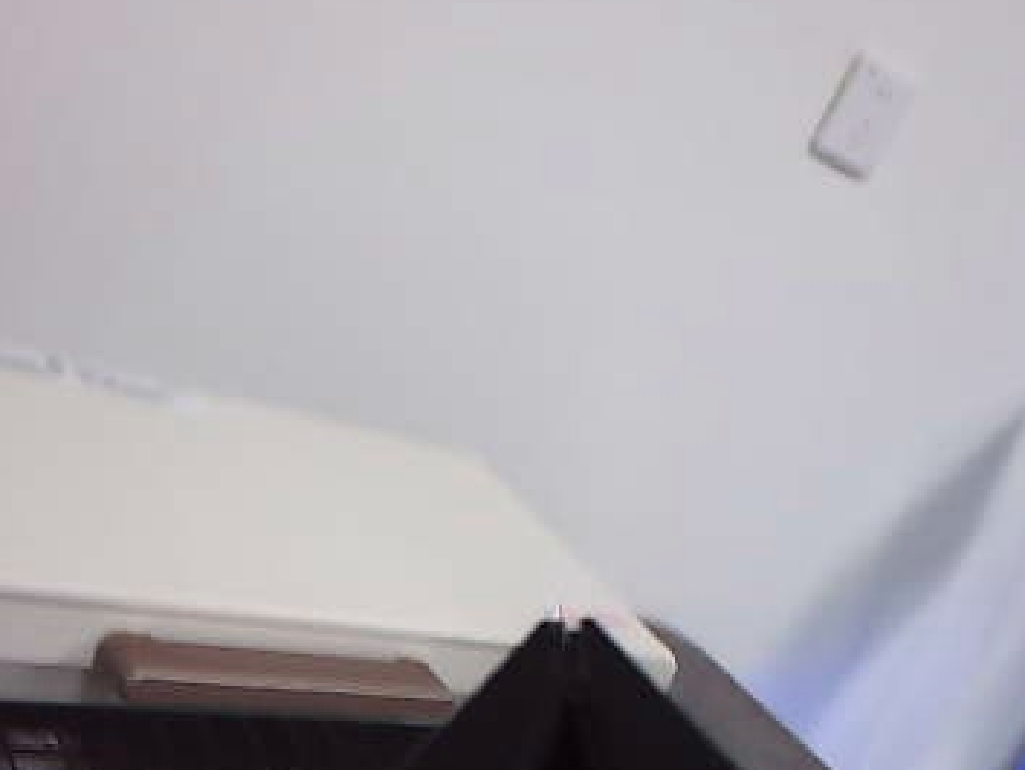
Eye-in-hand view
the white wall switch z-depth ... 106.9 centimetres
